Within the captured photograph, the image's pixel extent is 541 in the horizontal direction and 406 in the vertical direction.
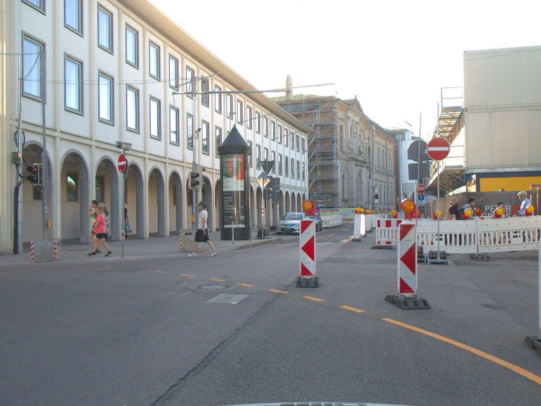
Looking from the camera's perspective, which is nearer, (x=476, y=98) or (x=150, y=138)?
(x=476, y=98)

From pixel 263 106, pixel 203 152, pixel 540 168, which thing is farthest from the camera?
pixel 263 106

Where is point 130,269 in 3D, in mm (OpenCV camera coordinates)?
(-3412, 1533, 13481)

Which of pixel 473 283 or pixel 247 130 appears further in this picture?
pixel 247 130

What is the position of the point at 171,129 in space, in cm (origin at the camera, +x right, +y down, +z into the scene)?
(-582, -416, 3244)

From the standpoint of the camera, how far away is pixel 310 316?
7.46 metres

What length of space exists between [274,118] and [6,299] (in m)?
48.5

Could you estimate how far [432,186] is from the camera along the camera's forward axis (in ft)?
142

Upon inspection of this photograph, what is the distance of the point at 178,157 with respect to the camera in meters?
33.4

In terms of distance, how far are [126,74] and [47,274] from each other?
669 inches

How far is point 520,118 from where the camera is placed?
85.5ft

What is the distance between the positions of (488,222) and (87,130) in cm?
1675

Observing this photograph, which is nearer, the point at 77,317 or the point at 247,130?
the point at 77,317

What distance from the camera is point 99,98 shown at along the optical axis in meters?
24.9

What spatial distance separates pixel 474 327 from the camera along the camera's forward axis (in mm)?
6731

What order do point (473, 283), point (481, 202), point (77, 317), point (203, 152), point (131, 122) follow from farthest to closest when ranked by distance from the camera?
point (203, 152), point (131, 122), point (481, 202), point (473, 283), point (77, 317)

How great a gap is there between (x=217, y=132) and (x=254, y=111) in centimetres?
898

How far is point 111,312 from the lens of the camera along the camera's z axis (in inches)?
315

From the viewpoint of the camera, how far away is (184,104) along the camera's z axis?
3447 cm

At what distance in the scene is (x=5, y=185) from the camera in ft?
61.0

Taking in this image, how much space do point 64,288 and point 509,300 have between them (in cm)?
766

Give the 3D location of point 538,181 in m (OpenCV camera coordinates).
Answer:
(11.68, -0.88, 23.29)

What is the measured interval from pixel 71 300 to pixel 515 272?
361 inches
